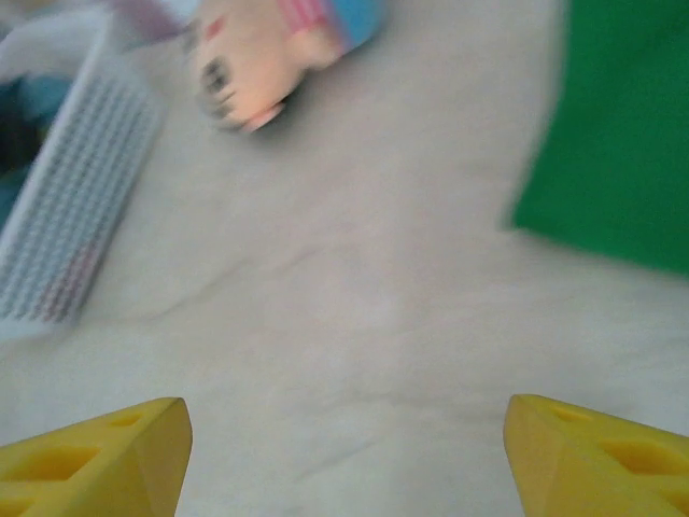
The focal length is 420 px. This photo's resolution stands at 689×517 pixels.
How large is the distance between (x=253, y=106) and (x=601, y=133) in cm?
23.8

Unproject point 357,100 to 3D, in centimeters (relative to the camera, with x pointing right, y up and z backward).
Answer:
(1.5, 13.0, -34.6)

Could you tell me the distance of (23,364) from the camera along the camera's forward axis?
48.4 centimetres

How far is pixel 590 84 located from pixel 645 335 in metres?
0.13

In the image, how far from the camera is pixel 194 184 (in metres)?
0.42

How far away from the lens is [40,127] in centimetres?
44.9

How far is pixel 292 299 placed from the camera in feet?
1.05

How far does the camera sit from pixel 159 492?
8.0 centimetres

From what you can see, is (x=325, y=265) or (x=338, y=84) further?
(x=338, y=84)

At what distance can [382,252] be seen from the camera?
29.3cm

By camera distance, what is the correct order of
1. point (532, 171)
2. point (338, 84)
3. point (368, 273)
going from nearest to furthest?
point (532, 171) < point (368, 273) < point (338, 84)

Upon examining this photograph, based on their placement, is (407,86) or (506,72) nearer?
(506,72)

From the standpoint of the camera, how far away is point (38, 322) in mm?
407

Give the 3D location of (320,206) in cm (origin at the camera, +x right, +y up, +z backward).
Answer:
(-1.5, 4.2, -33.3)

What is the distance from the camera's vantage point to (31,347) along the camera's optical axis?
0.48m

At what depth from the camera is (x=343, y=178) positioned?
0.33 metres

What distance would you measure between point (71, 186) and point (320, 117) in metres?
0.24

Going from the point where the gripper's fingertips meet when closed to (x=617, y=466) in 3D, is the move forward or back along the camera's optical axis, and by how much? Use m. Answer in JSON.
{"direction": "back", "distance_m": 0.031}

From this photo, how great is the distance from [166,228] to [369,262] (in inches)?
9.22

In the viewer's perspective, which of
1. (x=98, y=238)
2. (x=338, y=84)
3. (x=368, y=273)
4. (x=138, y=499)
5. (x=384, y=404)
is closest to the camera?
(x=138, y=499)

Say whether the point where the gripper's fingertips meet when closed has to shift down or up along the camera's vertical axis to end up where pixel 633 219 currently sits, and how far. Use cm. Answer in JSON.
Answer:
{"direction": "up", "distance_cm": 5.4}

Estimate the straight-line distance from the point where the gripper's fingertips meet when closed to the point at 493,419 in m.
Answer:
0.17

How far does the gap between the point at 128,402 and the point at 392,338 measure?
25.9 centimetres

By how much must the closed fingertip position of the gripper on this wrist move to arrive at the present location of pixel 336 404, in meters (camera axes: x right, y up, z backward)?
(-0.003, -0.060, -0.185)

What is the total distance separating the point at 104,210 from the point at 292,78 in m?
0.25

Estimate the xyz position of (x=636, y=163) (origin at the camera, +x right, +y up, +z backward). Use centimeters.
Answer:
(13.8, 4.5, -19.5)
